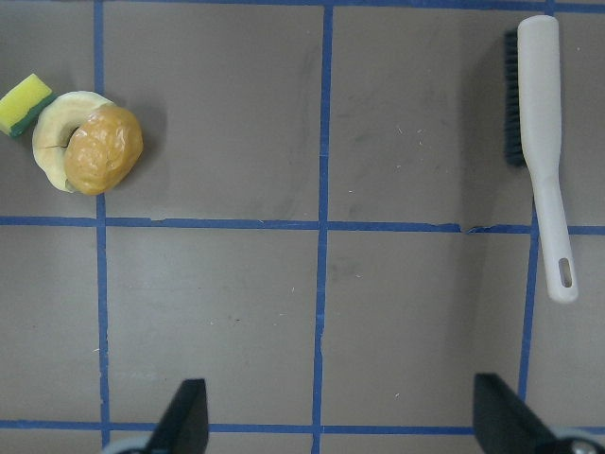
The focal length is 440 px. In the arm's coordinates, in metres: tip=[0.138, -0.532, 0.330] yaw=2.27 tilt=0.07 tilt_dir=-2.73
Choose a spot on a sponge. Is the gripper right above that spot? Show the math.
Sponge: at (22, 104)
Going straight down, the gripper lands at: (312, 269)
Offset right in the picture ≈ -0.282 m
Offset up in the picture ≈ 0.177 m
Picture right, in the arm's axes = (cos(yaw), sin(yaw)) = (cos(2.27), sin(2.27)) = (-0.644, 0.765)
Picture up, in the arm's axes = (-sin(yaw), cos(yaw)) = (-0.765, -0.644)
Move = offset right * picture right + offset up * picture up = -0.282 * (-0.644, 0.765) + 0.177 * (-0.765, -0.644) = (0.046, -0.330) m
New position = tip + move = (0.138, -0.532) + (0.046, -0.330) = (0.184, -0.862) m
Distance to move = sqrt(0.046^2 + (-0.330)^2) = 0.333 m
Lined up (within 0.02 m)? 0.333 >= 0.02, so no
